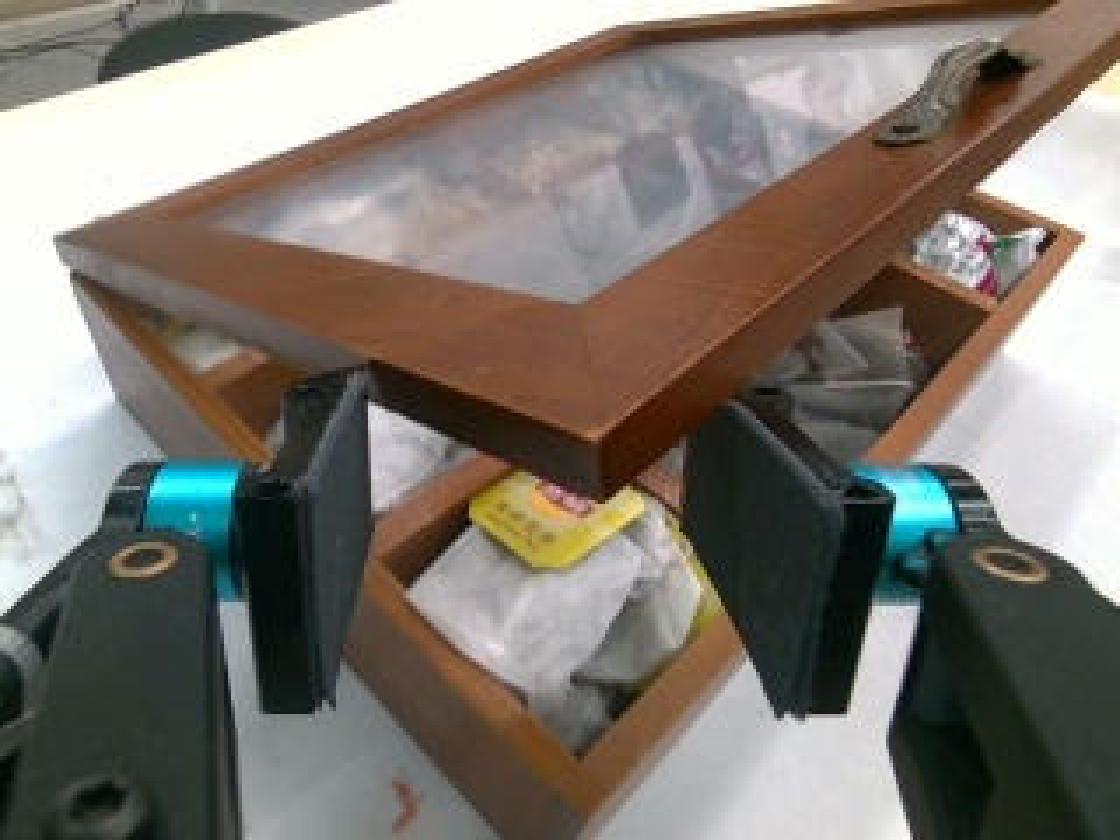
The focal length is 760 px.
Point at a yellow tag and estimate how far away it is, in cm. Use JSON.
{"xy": [537, 516], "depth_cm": 16.3}
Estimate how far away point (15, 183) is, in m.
0.34
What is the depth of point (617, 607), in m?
0.15
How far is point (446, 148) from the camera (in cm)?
24.7
